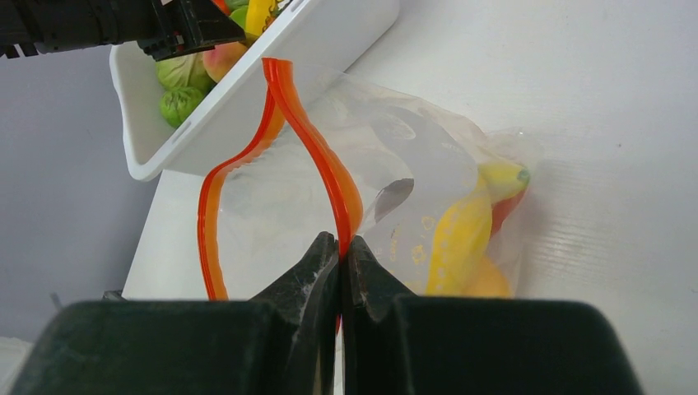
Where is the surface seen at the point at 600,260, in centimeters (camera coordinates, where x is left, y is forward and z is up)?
(-21.9, 30.2, -5.6)

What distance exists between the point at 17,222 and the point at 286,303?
2.407ft

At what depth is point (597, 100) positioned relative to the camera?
32.9 centimetres

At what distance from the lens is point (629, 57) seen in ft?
1.062

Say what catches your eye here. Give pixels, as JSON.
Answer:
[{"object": "red zipper", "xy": [317, 157]}, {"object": "yellow banana", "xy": [461, 239]}]

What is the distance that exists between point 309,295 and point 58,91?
715 mm

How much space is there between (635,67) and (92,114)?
2.548ft

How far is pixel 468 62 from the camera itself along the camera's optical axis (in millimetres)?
405

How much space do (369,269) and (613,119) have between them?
0.335 meters

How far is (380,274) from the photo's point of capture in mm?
97

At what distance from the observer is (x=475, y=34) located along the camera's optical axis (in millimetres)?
408

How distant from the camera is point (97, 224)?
26.25 inches

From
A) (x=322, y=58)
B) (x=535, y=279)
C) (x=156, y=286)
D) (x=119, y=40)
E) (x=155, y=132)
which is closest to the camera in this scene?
(x=535, y=279)

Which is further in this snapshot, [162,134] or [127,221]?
[127,221]

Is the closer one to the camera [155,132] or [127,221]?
[155,132]

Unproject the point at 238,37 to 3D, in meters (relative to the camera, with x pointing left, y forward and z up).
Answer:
(0.135, 0.440, 0.198)

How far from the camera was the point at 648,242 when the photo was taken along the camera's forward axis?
0.288 meters

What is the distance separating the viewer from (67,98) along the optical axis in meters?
0.594
